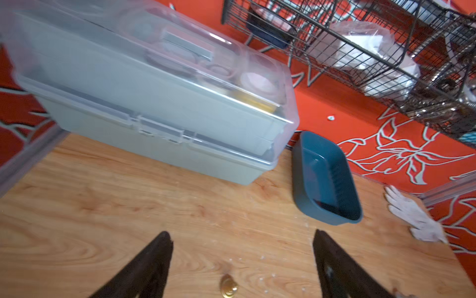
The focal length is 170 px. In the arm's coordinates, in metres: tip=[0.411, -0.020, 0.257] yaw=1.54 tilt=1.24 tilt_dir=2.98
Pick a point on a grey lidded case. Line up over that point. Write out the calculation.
Grey lidded case: pixel (155, 102)
Going straight down, the gripper lands at: (185, 284)
Offset right in the picture ≈ -0.102 m
Offset up in the picture ≈ 0.175 m
Picture right, in the arm's axes = (cos(yaw), sin(yaw)) = (cos(1.54), sin(1.54)) = (0.031, 1.000)
Picture up, in the arm's axes = (-sin(yaw), cos(yaw)) = (-1.000, 0.031)
Move = offset right * picture right + offset up * picture up = -0.102 * (0.031, 1.000) + 0.175 * (-1.000, 0.031) = (-0.178, -0.097) m
New position = tip + move = (0.411, -0.020) + (-0.178, -0.097) = (0.233, -0.117) m
Distance to move = sqrt((-0.178)^2 + (-0.097)^2) = 0.203 m
Lined up before moving (within 0.02 m)? 0.203 >= 0.02, so no
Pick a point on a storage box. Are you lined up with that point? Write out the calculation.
Storage box: pixel (298, 185)
Going straight down, the gripper lands at: (185, 284)
Offset right in the picture ≈ 0.227 m
Offset up in the picture ≈ 0.183 m
Picture right, in the arm's axes = (cos(yaw), sin(yaw)) = (cos(1.54), sin(1.54)) = (0.031, 1.000)
Picture up, in the arm's axes = (-sin(yaw), cos(yaw)) = (-1.000, 0.031)
Move = offset right * picture right + offset up * picture up = 0.227 * (0.031, 1.000) + 0.183 * (-1.000, 0.031) = (-0.176, 0.233) m
New position = tip + move = (0.411, -0.020) + (-0.176, 0.233) = (0.235, 0.213) m
Distance to move = sqrt((-0.176)^2 + 0.233^2) = 0.292 m
Lined up (within 0.02 m)? 0.292 >= 0.02, so no
